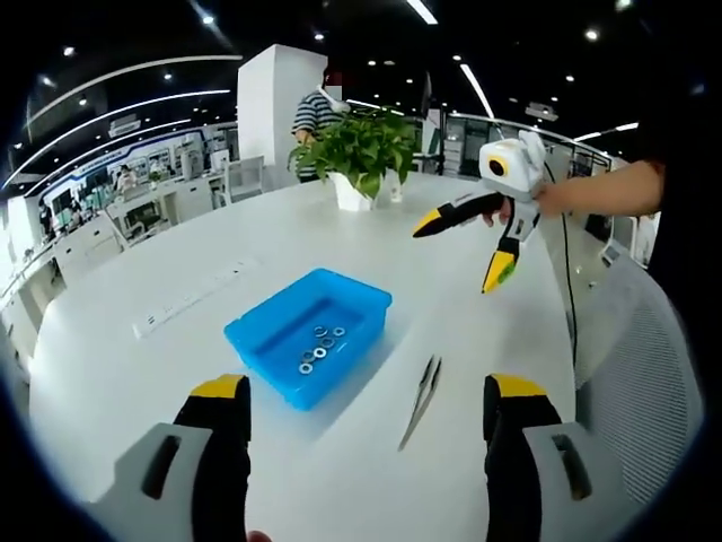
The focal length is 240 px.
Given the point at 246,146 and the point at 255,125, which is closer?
the point at 255,125

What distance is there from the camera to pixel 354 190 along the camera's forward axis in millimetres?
716

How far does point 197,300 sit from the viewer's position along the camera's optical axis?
335 mm

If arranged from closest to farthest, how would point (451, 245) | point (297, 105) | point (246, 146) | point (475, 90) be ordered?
point (451, 245), point (297, 105), point (246, 146), point (475, 90)

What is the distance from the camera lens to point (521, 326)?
297mm

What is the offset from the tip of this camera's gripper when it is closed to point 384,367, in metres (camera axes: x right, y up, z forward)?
(0.017, -0.048, 0.135)

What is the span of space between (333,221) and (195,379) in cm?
54.3

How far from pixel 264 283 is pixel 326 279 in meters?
0.135

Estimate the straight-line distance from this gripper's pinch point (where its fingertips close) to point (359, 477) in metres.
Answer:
0.116

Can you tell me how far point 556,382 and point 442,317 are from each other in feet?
0.631

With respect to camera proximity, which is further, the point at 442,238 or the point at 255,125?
the point at 255,125

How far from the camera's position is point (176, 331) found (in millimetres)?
268

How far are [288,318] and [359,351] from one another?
0.108m

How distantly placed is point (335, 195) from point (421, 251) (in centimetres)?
57.1

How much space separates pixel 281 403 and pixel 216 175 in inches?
109.14

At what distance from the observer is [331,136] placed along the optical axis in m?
0.615

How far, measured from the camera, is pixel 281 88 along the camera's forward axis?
2.306 metres

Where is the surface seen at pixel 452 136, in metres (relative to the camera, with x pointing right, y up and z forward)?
(2.271, 3.533, 5.194)

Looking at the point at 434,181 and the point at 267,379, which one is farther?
the point at 434,181

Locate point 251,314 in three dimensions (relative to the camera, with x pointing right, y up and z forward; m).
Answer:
(-0.132, -0.049, 0.248)

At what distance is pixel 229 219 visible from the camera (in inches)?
28.36

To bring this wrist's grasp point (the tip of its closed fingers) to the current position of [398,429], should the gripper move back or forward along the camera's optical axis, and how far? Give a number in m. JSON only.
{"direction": "forward", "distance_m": 0.069}

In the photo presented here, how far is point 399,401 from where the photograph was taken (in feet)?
0.699

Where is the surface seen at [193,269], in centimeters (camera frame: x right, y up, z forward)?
(-37.8, 0.5, 42.4)

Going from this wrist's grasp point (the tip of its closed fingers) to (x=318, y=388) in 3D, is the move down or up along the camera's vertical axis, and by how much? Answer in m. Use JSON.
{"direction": "down", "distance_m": 0.051}

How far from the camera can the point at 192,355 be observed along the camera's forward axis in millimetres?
238

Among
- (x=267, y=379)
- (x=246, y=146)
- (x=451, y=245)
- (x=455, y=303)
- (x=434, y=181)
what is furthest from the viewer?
(x=246, y=146)
